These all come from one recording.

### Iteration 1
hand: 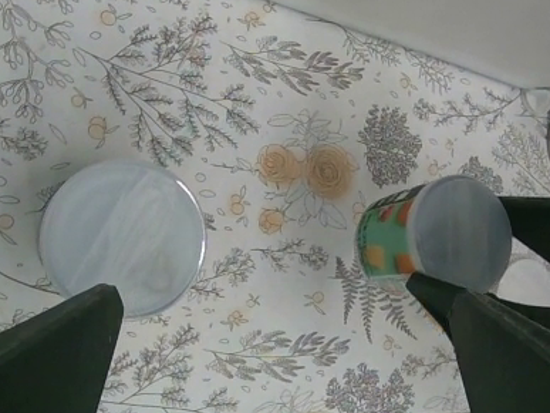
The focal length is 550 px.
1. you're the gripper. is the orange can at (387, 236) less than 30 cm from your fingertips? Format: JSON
{"result": true}

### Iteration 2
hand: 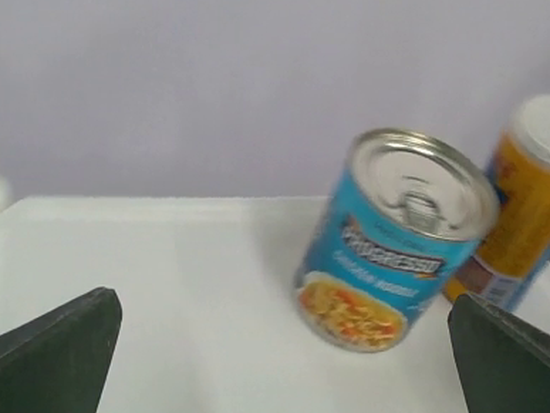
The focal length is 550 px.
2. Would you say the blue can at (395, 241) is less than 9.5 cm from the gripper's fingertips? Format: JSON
{"result": false}

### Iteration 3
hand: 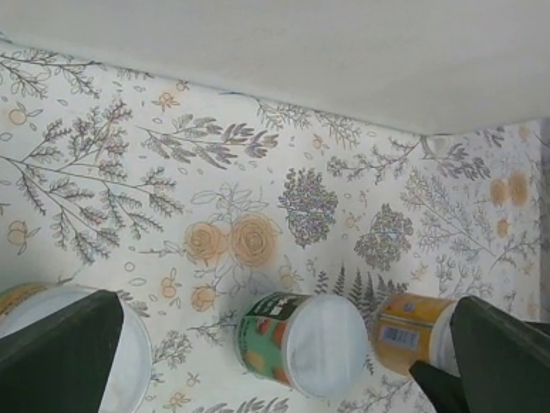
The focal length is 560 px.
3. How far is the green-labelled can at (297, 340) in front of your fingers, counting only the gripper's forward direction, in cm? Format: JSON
{"result_cm": 9.1}
